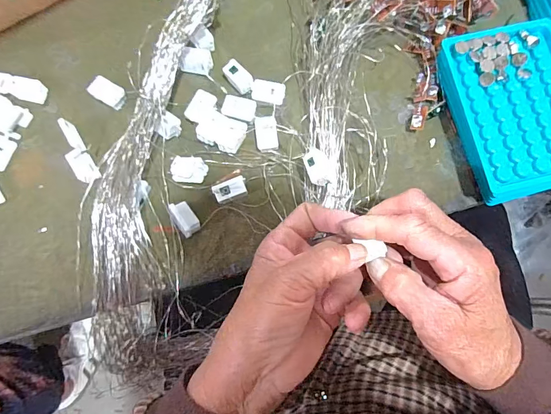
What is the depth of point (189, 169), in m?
0.30
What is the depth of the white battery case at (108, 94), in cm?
31.8
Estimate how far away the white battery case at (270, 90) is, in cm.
31.9
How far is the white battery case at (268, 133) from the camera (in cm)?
31.2
